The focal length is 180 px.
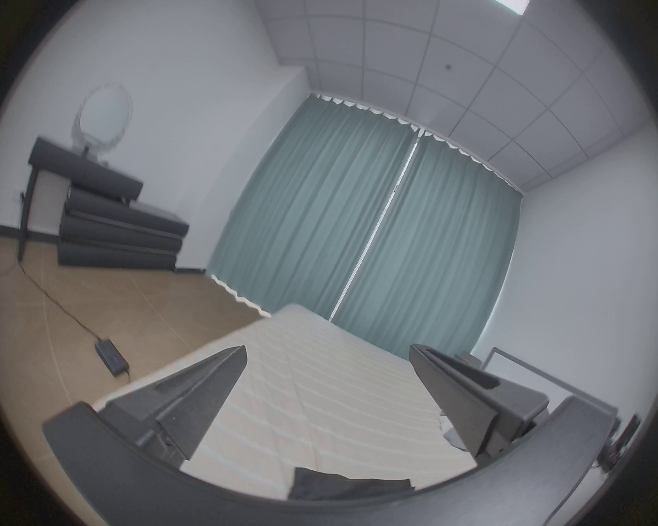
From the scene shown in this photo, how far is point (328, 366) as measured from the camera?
792 mm

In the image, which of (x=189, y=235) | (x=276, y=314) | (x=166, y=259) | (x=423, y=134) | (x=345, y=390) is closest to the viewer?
(x=345, y=390)

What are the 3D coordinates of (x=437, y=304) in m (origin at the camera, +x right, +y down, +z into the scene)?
(1.141, 0.435, 1.650)

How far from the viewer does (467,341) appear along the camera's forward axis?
63.05 inches

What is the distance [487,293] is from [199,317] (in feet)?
9.47

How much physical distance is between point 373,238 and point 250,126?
1802 mm

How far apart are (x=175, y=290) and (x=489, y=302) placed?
10.749 ft

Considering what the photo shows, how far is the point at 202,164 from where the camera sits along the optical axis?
1.55 metres

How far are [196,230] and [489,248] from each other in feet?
10.72

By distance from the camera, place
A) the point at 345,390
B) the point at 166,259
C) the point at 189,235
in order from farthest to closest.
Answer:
the point at 189,235 > the point at 166,259 > the point at 345,390

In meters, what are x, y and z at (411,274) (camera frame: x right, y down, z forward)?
(0.844, 0.116, 1.698)

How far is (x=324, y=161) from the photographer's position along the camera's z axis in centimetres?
188.3

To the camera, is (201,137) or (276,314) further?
(201,137)

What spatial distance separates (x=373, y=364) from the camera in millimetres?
1021

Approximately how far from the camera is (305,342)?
3.057 feet

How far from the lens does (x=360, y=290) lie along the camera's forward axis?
69.03 inches

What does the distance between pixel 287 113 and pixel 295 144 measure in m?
0.50

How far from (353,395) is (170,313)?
136.2 cm

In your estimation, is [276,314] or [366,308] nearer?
[276,314]

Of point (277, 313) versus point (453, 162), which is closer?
point (277, 313)

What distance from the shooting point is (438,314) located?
1645 millimetres

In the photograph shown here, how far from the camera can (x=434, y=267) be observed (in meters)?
1.67

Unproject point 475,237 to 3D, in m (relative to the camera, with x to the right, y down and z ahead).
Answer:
(1.642, -0.293, 1.621)
